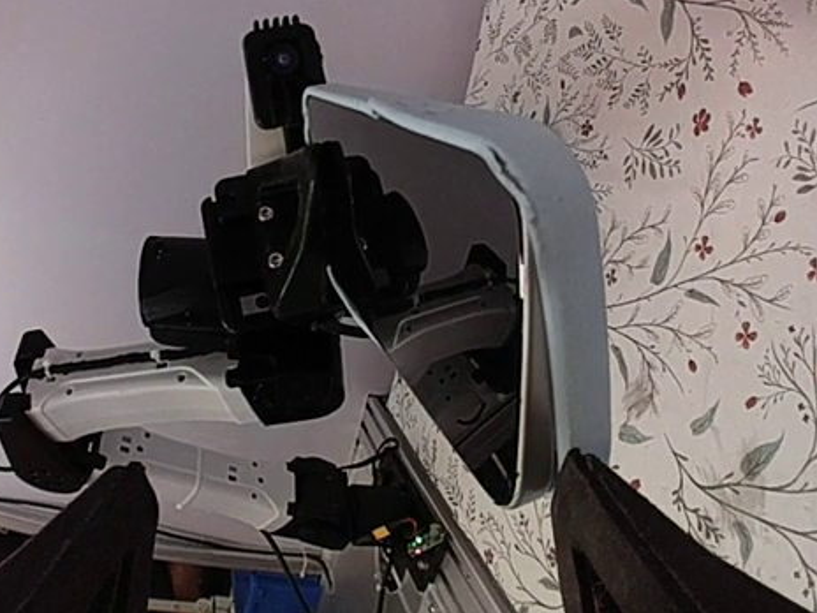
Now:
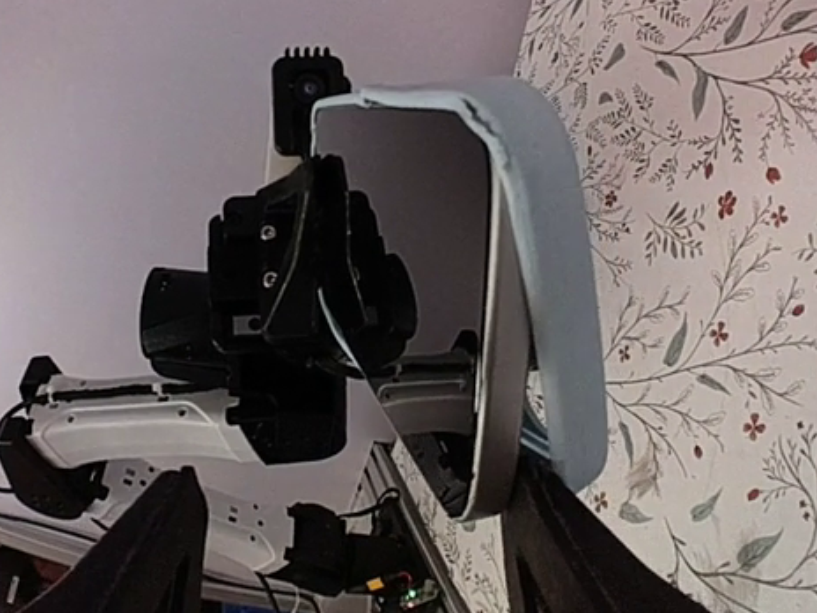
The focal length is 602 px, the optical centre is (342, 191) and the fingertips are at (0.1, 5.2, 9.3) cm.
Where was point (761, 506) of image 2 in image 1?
[760, 413]
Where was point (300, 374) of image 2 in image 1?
[300, 333]
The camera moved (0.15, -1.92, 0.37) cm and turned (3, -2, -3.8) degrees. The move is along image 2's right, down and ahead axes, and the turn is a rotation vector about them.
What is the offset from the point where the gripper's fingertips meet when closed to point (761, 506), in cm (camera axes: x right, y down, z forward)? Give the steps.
Same point in image 1: (760, 413)
Lens distortion: too large to triangulate
Depth ~ 22.1 cm
Right of the camera ~ 20.9 cm
Down from the camera ~ 15.7 cm
From the fingertips = (right, down, depth) - fingertips = (20.9, 15.7, 22.1) - (0.1, 5.2, 9.3) = (20.8, 10.5, 12.8) cm
Would the fingertips close on that exact spot? no
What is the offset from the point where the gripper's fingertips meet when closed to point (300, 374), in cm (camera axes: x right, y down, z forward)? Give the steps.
Same point in image 1: (300, 333)
Lens distortion: too large to triangulate
Depth ~ 34.6 cm
Right of the camera ~ -2.5 cm
Down from the camera ~ 10.8 cm
From the fingertips = (right, down, depth) - fingertips = (-2.5, 10.8, 34.6) - (0.1, 5.2, 9.3) = (-2.6, 5.6, 25.3) cm
Would the fingertips close on that exact spot? no
